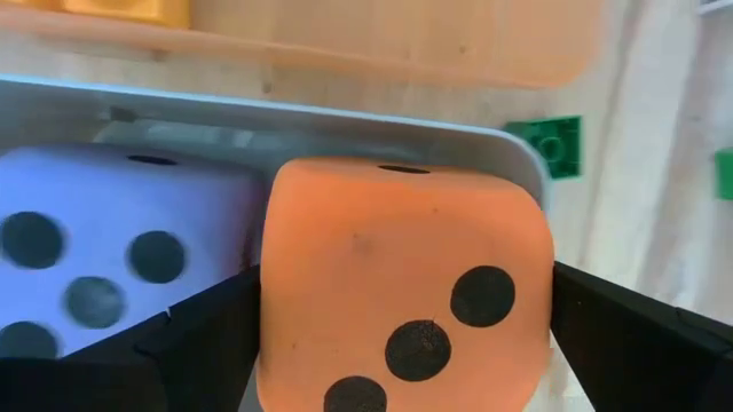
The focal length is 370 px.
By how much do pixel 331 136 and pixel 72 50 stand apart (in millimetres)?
121

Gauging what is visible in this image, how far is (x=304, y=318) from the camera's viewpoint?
0.280 ft

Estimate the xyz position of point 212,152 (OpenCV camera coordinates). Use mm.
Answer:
(-69, -25, 162)

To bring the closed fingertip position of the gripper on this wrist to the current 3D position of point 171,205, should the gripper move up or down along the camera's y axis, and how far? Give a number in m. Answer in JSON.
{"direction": "up", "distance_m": 0.020}

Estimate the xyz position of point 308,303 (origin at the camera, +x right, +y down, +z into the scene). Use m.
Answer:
(-0.014, 0.022, 0.085)

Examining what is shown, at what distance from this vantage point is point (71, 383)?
0.146 feet

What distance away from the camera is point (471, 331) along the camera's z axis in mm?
90

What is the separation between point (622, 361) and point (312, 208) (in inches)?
2.86

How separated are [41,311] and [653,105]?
289 millimetres

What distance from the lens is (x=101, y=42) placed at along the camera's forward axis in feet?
0.537

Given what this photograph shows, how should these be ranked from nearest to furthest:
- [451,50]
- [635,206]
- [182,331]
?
[182,331]
[451,50]
[635,206]

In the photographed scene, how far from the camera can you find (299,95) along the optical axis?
18.1cm

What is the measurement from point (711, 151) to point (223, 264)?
278 mm

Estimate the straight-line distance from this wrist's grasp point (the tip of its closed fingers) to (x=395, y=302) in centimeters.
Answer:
2.3

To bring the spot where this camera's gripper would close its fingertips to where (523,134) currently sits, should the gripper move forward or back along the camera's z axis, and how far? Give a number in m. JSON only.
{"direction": "forward", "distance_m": 0.076}

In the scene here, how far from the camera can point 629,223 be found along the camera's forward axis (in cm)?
22.4

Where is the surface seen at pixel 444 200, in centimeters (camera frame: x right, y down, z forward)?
(1.8, -0.2, 8.9)

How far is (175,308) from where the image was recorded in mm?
77

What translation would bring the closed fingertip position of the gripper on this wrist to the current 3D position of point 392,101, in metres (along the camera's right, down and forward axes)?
(0.001, -0.074, 0.078)

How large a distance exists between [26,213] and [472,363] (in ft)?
0.401

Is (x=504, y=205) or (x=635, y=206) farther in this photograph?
(x=635, y=206)

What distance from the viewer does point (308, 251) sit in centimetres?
8.5

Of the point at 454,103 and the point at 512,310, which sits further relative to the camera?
the point at 454,103

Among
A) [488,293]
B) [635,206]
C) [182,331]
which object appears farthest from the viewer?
[635,206]

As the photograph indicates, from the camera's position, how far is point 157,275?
0.348 ft

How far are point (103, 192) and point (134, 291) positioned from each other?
0.029 meters

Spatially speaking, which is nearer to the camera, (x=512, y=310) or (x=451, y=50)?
(x=512, y=310)
